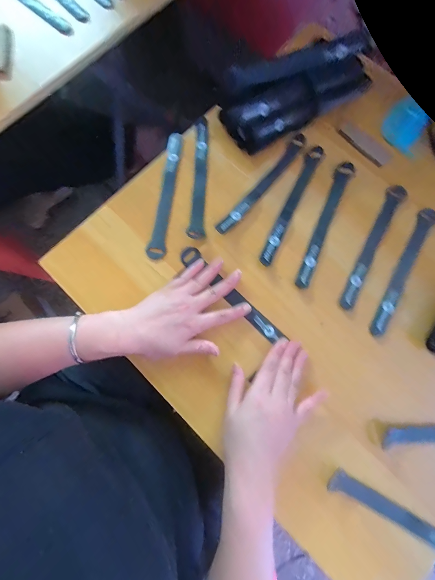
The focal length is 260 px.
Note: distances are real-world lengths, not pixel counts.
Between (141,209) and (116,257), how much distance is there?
92mm

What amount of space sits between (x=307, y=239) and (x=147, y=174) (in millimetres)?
253

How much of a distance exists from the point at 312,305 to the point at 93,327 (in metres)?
0.269

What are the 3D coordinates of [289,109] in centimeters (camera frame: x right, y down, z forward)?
(10.5, -26.4, 36.9)

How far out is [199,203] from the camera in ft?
1.230

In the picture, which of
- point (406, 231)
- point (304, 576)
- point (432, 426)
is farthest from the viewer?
point (304, 576)

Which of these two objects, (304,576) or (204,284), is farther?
(304,576)

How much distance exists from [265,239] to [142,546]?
33.7 centimetres

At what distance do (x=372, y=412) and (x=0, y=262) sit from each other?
2.953ft

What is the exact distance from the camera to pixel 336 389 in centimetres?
32.2

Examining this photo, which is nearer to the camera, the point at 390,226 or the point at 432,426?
the point at 432,426

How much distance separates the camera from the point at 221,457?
29.6 centimetres

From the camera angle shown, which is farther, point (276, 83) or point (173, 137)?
point (173, 137)

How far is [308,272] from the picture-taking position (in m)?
0.355

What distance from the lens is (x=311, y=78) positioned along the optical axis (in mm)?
350

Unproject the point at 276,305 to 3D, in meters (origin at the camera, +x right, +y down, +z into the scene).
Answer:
(0.080, 0.020, 0.347)

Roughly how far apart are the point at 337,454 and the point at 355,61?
0.532 metres

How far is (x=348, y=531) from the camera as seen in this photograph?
312 mm

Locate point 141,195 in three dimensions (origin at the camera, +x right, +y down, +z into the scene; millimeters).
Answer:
(-116, -145, 400)

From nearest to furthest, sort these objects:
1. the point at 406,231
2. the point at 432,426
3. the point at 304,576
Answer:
the point at 432,426
the point at 406,231
the point at 304,576

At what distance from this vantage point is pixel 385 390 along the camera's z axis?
322mm

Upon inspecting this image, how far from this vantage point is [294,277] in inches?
13.99

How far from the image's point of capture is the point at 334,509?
1.034 ft
